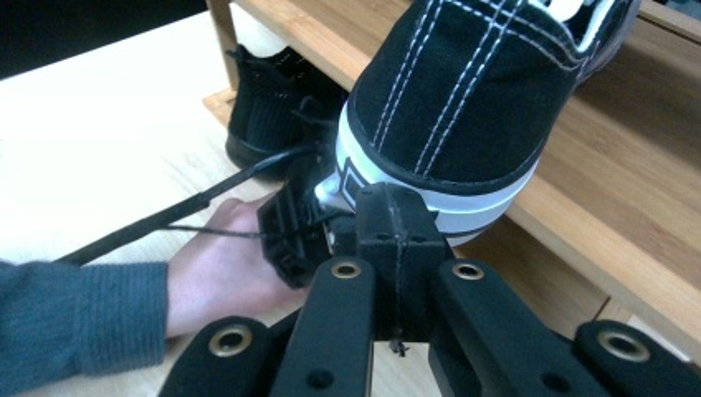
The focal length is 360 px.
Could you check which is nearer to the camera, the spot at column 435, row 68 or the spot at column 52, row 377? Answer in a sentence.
Between the spot at column 435, row 68 and the spot at column 52, row 377, the lens is nearest to the spot at column 435, row 68.
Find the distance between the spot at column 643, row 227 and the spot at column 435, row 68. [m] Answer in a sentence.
The actual distance between the spot at column 643, row 227 and the spot at column 435, row 68 is close to 0.11 m.
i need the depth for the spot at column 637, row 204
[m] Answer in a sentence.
Seen from the camera, the spot at column 637, row 204 lies at a depth of 0.15 m.
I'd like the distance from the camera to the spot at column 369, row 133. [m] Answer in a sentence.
The distance from the camera to the spot at column 369, row 133 comes out to 0.14 m.
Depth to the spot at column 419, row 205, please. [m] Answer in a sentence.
The camera depth at the spot at column 419, row 205 is 0.10 m.
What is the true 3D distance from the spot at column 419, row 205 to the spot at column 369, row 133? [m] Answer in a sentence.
The vector from the spot at column 419, row 205 to the spot at column 369, row 133 has a length of 0.05 m.
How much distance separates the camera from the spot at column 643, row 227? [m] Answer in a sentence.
The range from the camera to the spot at column 643, row 227 is 0.15 m.
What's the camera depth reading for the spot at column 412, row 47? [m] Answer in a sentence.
The spot at column 412, row 47 has a depth from the camera of 0.12 m.
